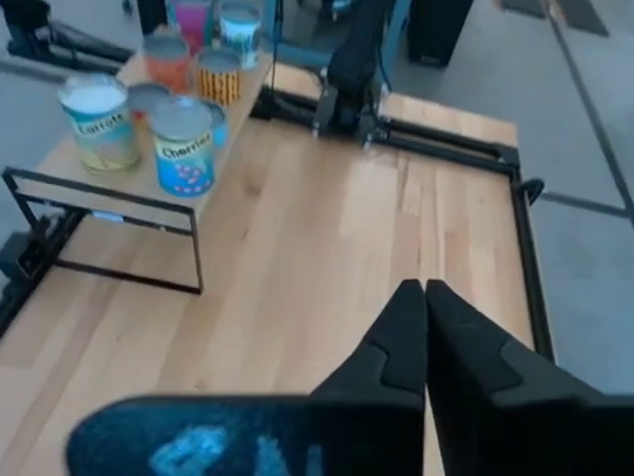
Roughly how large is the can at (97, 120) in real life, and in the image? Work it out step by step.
Actual size ≈ 10.7 cm
Edge pixels: (89, 76), (108, 170)
Size in the image = √((108 - 89)² + (170 - 76)²) = 96 px
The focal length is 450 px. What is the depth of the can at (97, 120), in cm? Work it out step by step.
Depth = focal length · actual size / size in the image = 450 · 10.7 / 96 = 50.2 cm
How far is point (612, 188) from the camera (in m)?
2.482
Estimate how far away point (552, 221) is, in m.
2.188
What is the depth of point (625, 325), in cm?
189.5
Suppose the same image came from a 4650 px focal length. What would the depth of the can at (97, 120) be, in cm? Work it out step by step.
Depth = focal length · actual size / size in the image = 4650 · 10.7 / 96 = 518.3 cm
